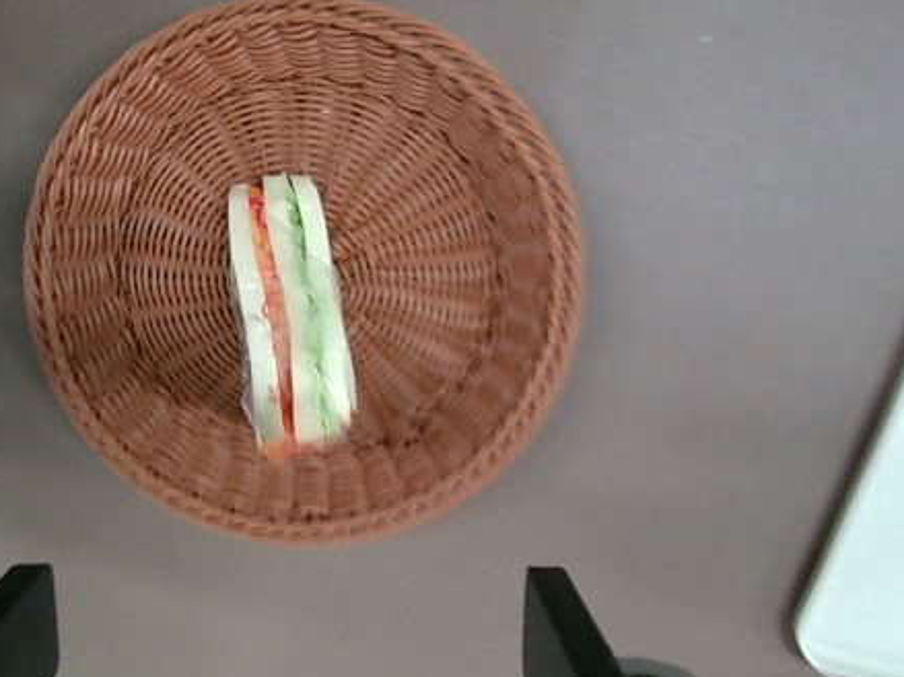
If the sandwich is the target, which direction of camera turn would correct the aim, right or left?

left

If something struck the sandwich on its right as seen in the photo, would the sandwich move toward the edge or the middle of the frame?

the edge

